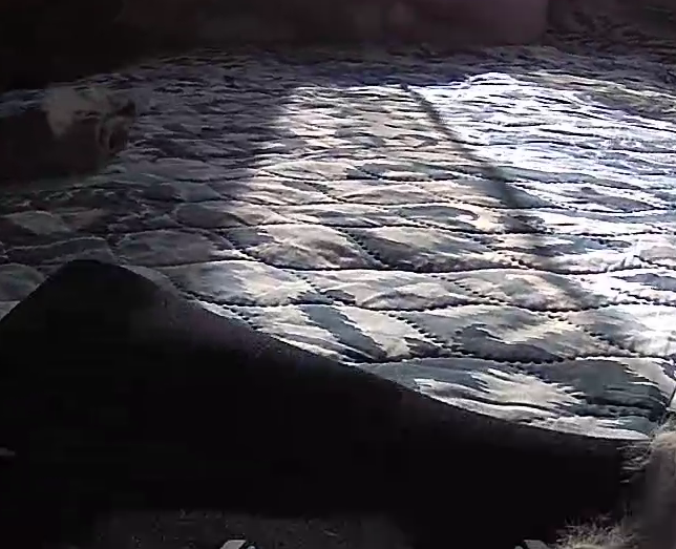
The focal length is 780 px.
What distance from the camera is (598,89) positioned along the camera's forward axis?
0.885 m

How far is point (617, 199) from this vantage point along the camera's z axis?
454 mm

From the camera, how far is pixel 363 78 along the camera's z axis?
0.925m

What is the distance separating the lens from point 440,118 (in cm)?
69.7

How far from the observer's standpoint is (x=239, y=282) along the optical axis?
13.66 inches

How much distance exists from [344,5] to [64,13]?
2.163ft

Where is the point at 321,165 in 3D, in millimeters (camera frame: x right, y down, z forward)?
(-11, -72, 510)

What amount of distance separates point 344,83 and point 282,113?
0.652 feet

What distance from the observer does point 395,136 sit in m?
0.609

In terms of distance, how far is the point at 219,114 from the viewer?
2.408ft

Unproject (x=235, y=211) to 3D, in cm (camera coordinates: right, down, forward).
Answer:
(-5.7, -3.5, 43.1)

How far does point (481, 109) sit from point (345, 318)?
47.9 cm

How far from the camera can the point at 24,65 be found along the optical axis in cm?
150.0

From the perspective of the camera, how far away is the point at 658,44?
4.693 feet

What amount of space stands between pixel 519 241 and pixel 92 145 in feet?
1.087

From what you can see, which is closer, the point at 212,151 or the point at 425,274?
the point at 425,274

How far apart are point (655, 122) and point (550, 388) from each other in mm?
552

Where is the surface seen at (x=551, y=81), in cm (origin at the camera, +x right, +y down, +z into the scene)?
(26.0, -24.4, 92.6)

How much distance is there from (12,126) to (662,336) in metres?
0.468
